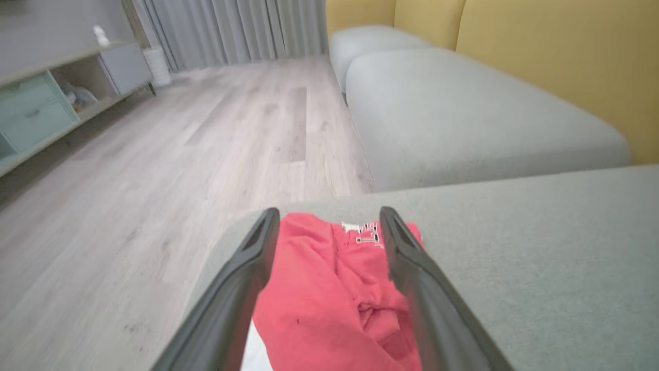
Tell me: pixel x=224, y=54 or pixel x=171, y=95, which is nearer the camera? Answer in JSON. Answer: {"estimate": "pixel x=171, y=95"}
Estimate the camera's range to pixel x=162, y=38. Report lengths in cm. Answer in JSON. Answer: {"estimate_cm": 293.0}
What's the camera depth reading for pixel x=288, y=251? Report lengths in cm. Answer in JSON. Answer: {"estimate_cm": 24.3}
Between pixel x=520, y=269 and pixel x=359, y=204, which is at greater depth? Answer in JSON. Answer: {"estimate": "pixel x=359, y=204"}
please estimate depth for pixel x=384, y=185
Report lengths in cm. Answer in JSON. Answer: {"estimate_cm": 74.3}
